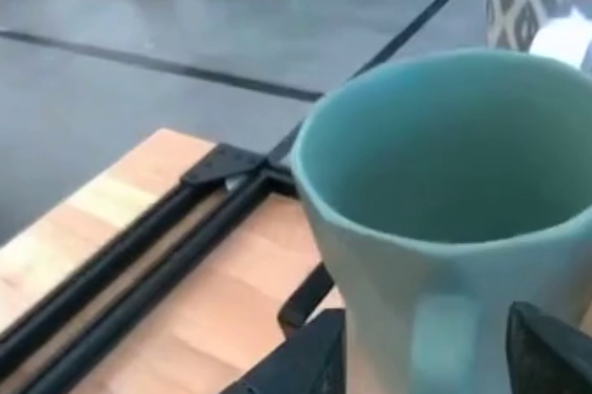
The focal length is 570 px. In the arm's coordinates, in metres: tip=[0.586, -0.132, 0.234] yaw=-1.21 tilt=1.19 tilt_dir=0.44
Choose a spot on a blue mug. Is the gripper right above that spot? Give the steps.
Blue mug: at (468, 151)
Going straight down, the gripper lands at: (427, 345)
Offset right in the picture ≈ 0.017 m
Offset up in the picture ≈ 0.075 m
Picture right, in the arm's axes = (cos(yaw), sin(yaw)) = (cos(-1.21), sin(-1.21)) = (0.353, -0.936)
Picture up, in the arm's axes = (-sin(yaw), cos(yaw)) = (0.936, 0.353)
Move = offset right × picture right + offset up × picture up = 0.017 × (0.353, -0.936) + 0.075 × (0.936, 0.353) = (0.076, 0.011) m
New position = tip + move = (0.586, -0.132) + (0.076, 0.011) = (0.662, -0.121) m
Distance to move = √(0.076² + 0.011²) = 0.077 m
Lined up (within 0.02 m)? 0.077 ≥ 0.02, so no
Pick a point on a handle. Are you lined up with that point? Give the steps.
Handle: at (445, 326)
Going straight down, the gripper lands at: (427, 345)
Offset right in the picture ≈ 0.005 m
Offset up in the picture ≈ 0.004 m
Picture right, in the arm's axes = (cos(yaw), sin(yaw)) = (cos(-1.21), sin(-1.21)) = (0.353, -0.936)
Picture up, in the arm's axes = (-sin(yaw), cos(yaw)) = (0.936, 0.353)
Move = offset right × picture right + offset up × picture up = 0.005 × (0.353, -0.936) + 0.004 × (0.936, 0.353) = (0.006, -0.003) m
New position = tip + move = (0.586, -0.132) + (0.006, -0.003) = (0.592, -0.135) m
Distance to move = √(0.006² + (-0.003)²) = 0.007 m
Lined up (within 0.02 m)? 0.007 < 0.02, so yes
